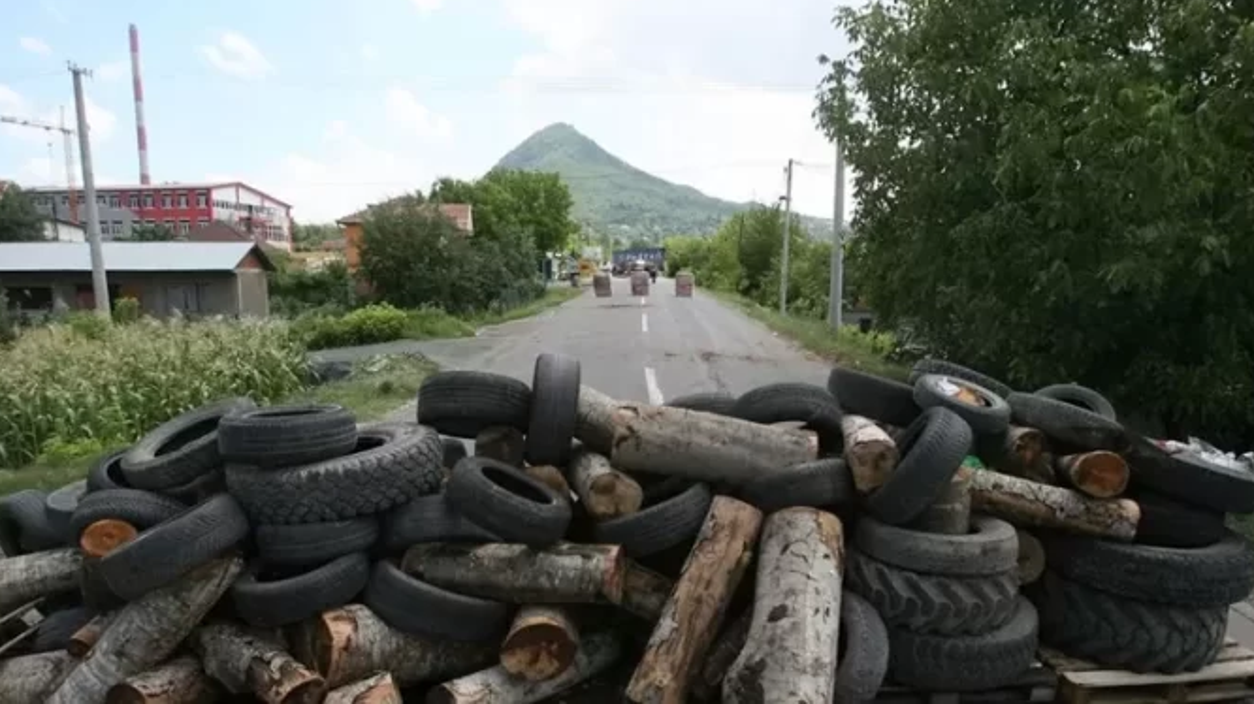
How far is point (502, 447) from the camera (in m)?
4.56
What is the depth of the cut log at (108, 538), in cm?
369.7
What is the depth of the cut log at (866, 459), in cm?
389.1
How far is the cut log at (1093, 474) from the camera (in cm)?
409.4
